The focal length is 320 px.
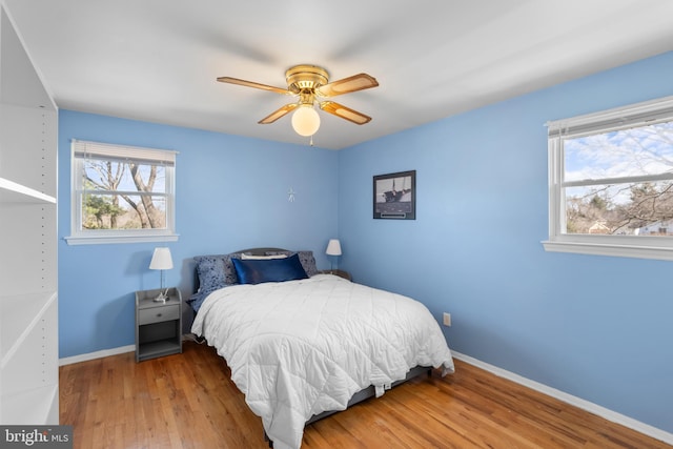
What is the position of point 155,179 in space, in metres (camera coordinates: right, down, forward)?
(-1.97, -0.49, 3.51)

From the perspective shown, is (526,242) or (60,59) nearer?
(60,59)

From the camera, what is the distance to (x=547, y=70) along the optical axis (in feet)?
7.39

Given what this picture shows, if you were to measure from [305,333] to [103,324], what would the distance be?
2387 millimetres

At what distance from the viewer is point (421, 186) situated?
3564mm

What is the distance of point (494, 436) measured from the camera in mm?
2037

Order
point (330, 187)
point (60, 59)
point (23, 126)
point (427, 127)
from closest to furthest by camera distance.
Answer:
point (23, 126) < point (60, 59) < point (427, 127) < point (330, 187)

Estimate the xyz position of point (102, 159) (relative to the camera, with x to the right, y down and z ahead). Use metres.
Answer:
(-2.33, -0.65, 3.22)

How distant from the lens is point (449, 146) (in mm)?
3266

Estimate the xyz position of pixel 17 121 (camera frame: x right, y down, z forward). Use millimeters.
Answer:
(-1210, -391, 1225)

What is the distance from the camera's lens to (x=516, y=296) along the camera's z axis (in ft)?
8.99

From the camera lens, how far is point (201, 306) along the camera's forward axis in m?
3.11

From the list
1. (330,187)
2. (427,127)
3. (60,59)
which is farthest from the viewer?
(330,187)

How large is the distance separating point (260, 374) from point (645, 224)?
2708mm

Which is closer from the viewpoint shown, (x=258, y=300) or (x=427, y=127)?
(x=258, y=300)

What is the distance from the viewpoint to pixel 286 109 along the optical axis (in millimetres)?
2342

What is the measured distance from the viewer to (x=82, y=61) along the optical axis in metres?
2.12

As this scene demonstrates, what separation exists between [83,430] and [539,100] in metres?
4.02

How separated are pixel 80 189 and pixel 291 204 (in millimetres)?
2274

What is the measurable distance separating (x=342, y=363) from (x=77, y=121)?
329 cm

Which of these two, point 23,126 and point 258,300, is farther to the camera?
point 258,300

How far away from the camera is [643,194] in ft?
7.21

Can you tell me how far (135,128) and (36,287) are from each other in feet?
8.51
